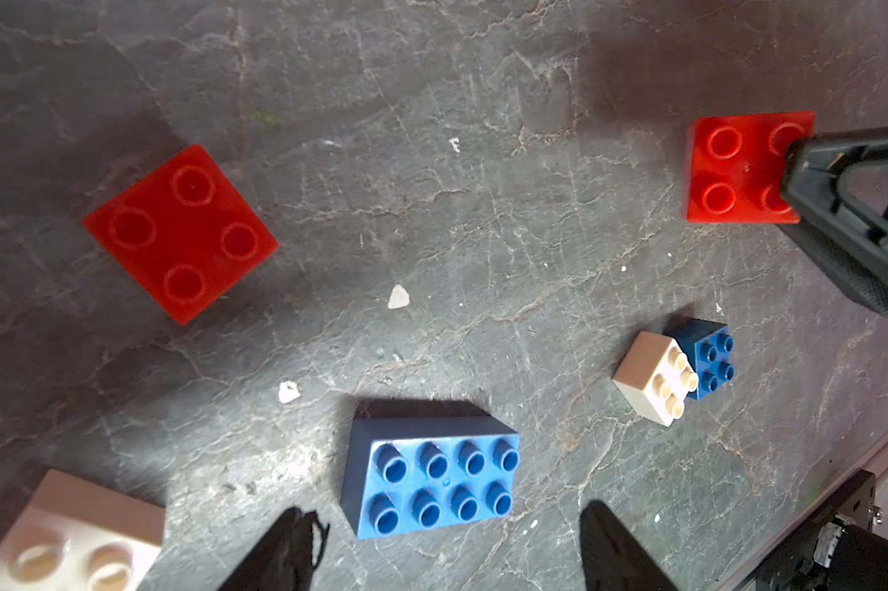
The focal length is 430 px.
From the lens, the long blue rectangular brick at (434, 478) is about 0.149m away.
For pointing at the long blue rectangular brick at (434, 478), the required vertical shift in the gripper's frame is down.
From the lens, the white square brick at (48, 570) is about 0.099m away.
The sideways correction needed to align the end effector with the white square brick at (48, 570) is 0.091m to the left.
